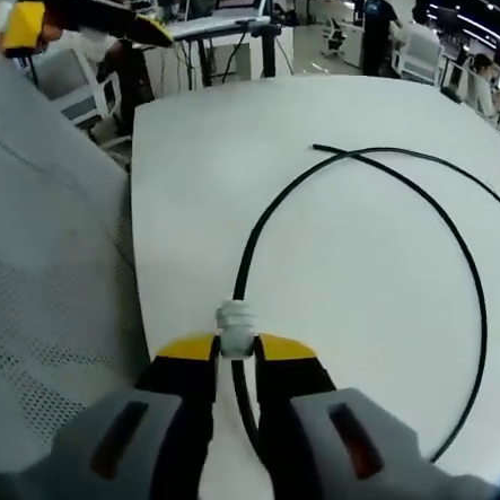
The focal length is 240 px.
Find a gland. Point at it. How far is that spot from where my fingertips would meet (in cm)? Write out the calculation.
Where the fingertips would meet: pixel (248, 339), depth ≈ 12.5 cm
Gland: pixel (237, 326), depth ≈ 11.7 cm
Forward = object depth - fingertip depth = 11.7 - 12.5 = -0.8 cm
Right of the fingertips ≈ -0.6 cm
Down from the fingertips ≈ -1.2 cm
Straight-line distance = sqrt(forward^2 + right^2 + down^2) = sqrt((-0.8)^2 + (-0.6)^2 + (-1.2)^2) = 1.6 cm
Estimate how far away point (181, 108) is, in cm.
38.2
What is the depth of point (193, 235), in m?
0.22
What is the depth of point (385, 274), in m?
0.18
